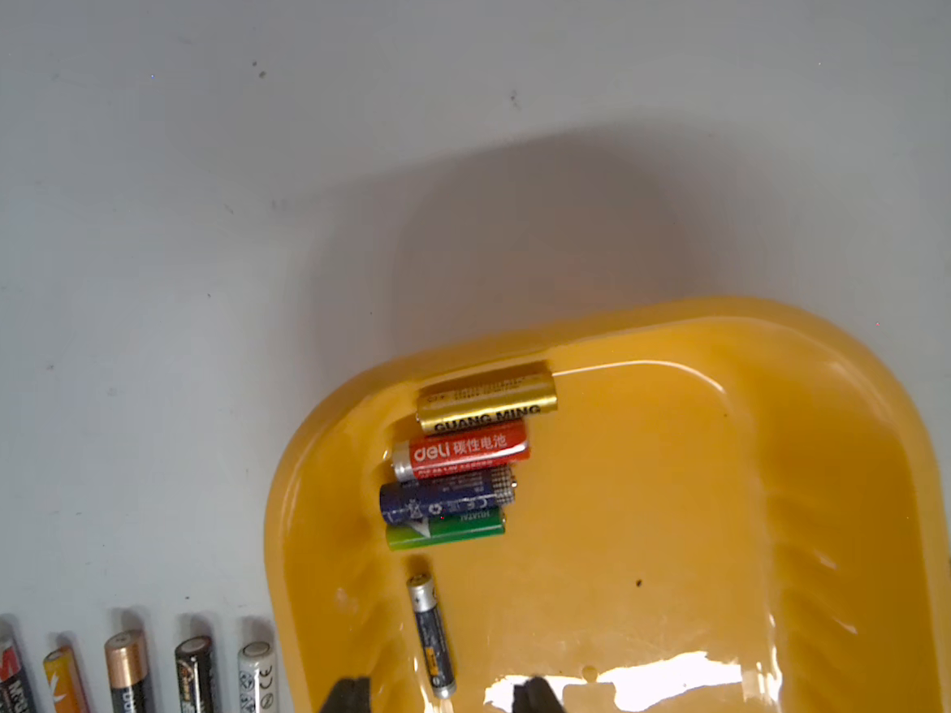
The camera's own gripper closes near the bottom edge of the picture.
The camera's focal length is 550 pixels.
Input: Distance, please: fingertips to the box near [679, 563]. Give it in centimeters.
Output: Right now, the box near [679, 563] is 13.0 centimetres from the gripper tips.
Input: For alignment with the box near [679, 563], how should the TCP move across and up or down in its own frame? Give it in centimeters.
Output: The sideways and vertical offset from the gripper's axis to the box near [679, 563] is 8.4 centimetres right and 5.1 centimetres down.
